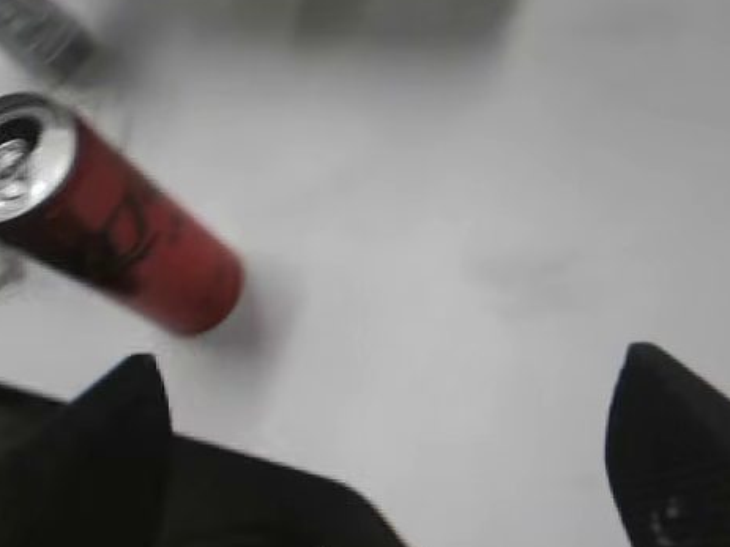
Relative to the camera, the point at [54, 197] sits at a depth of 254 mm.
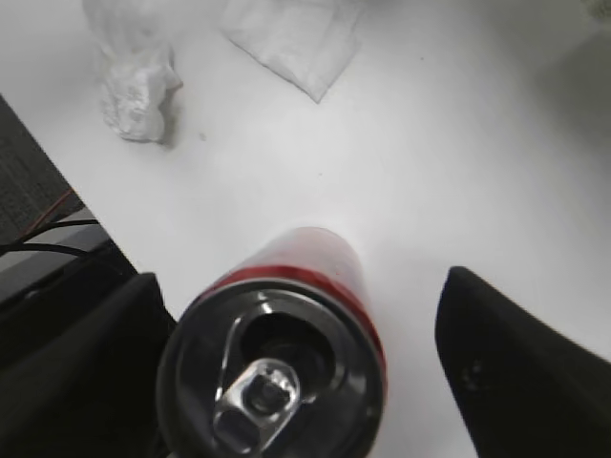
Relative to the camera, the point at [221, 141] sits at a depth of 244 mm.
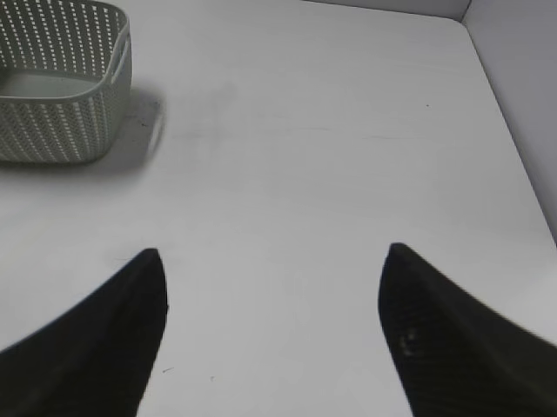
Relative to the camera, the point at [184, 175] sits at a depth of 395 mm.
